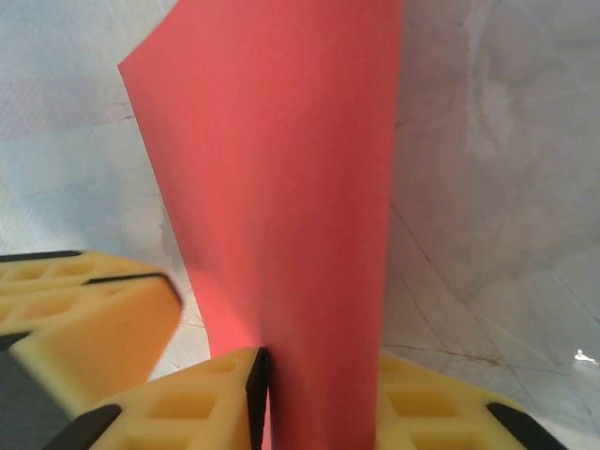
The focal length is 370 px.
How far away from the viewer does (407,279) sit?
0.088m

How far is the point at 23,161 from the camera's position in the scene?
0.573 ft

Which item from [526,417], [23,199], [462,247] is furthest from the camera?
[23,199]

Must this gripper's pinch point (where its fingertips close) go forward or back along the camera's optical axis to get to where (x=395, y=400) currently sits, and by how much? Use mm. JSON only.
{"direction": "back", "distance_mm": 24}

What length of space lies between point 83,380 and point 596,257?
109 mm

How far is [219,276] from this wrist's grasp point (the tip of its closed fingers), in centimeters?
3.8

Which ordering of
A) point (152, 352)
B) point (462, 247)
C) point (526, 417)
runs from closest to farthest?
point (526, 417) → point (462, 247) → point (152, 352)

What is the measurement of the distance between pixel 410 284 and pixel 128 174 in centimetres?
10.4

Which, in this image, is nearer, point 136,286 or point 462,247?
point 462,247

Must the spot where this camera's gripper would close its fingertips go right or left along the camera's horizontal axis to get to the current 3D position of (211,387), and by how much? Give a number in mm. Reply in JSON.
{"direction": "left", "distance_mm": 17}

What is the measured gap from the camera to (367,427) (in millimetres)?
62

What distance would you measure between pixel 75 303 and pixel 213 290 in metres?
0.040

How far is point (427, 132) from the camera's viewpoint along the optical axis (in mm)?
74

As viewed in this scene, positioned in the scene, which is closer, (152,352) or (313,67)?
(313,67)

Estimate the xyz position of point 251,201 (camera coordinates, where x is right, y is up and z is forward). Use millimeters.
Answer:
(-10, 6, 84)

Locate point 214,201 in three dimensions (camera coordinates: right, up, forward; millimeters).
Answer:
(-22, 7, 101)

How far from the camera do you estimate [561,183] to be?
0.065 meters

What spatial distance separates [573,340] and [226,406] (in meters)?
0.069

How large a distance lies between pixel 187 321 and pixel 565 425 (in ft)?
0.402

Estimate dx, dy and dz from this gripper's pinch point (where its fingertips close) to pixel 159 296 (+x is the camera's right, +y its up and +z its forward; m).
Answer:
(-0.040, 0.015, 0.011)

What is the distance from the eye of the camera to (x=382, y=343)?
0.324 ft

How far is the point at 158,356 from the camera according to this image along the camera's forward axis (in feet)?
0.338

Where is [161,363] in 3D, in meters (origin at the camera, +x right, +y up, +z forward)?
(-0.062, -0.064, 0.171)

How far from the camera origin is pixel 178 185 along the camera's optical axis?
11.5 centimetres

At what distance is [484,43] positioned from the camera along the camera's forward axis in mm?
64

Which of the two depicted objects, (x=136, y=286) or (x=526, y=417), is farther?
(x=136, y=286)

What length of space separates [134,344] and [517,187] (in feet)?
0.318
